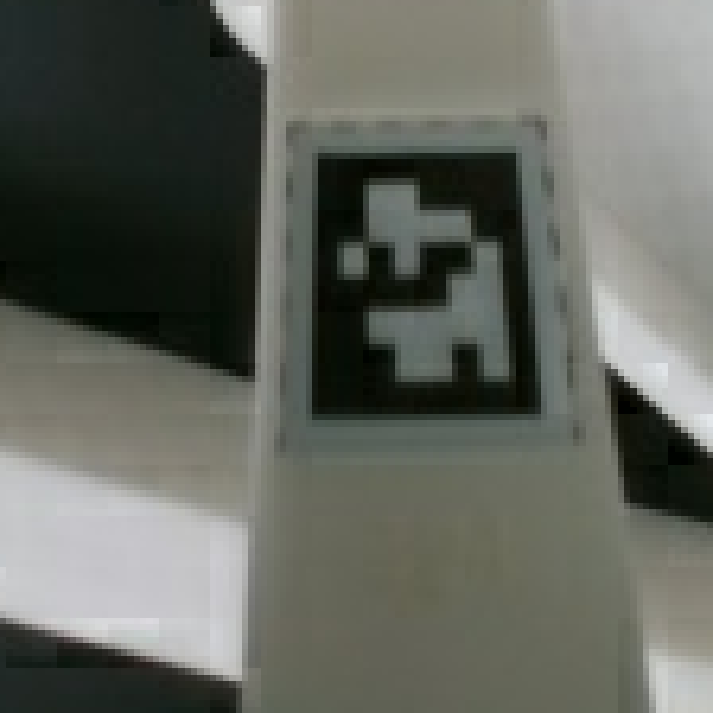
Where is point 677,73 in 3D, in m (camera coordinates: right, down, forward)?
(0.061, -0.030, 0.190)

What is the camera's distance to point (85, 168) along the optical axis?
19.9 centimetres

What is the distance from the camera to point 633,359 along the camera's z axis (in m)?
0.190

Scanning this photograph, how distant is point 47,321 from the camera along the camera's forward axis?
0.206 m

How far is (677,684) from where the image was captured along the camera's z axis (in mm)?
195

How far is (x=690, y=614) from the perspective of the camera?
0.661 feet

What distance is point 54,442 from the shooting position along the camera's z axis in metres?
0.187

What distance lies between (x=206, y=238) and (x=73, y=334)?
0.030 meters

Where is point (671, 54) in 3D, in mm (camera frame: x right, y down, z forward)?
(59, -32, 189)

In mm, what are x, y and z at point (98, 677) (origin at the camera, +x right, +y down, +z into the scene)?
(-59, 42, 232)

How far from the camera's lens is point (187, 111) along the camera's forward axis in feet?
0.642

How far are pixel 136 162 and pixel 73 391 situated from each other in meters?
0.028

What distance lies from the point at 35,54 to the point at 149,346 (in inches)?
1.55

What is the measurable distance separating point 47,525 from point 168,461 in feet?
0.075

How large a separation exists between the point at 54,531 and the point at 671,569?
0.124 metres

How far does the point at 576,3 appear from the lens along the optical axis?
0.187m

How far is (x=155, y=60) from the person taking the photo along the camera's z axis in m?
0.193

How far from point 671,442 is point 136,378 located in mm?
112
